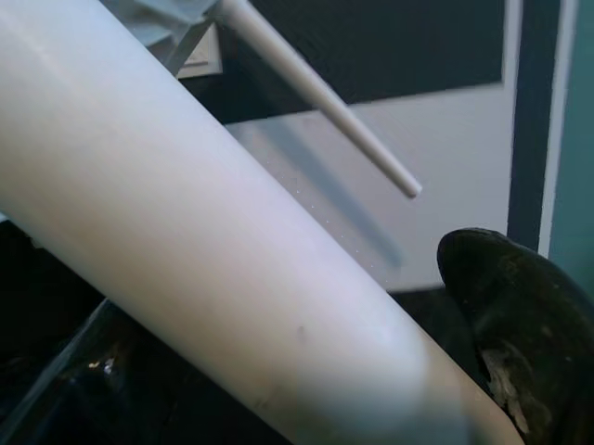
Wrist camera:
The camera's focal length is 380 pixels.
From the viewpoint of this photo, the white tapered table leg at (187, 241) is 5.5 cm away.
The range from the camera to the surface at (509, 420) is 6.7 cm.
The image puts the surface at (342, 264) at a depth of 6.3 cm.
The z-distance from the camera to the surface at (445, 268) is 8.9 cm.
